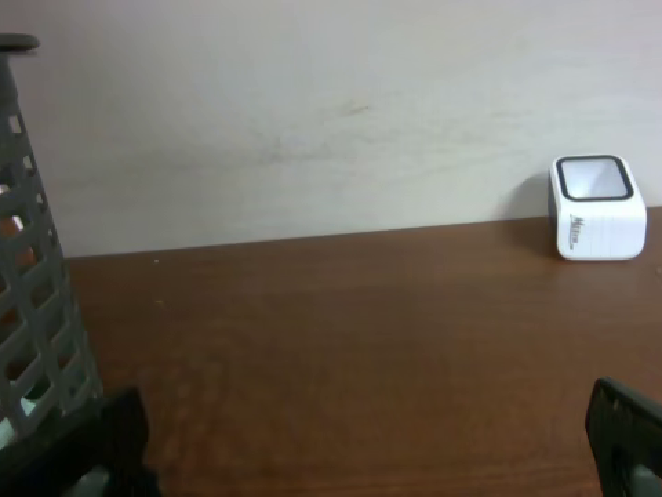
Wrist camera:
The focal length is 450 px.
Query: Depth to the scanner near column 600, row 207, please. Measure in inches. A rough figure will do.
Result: ~18 in
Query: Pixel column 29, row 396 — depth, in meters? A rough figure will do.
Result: ~0.30 m
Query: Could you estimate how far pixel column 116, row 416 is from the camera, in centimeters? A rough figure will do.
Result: ~9 cm
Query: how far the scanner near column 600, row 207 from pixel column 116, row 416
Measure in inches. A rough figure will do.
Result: ~20 in
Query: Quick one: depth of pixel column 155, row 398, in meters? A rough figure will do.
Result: ~0.40 m
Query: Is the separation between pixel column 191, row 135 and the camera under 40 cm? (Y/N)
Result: N
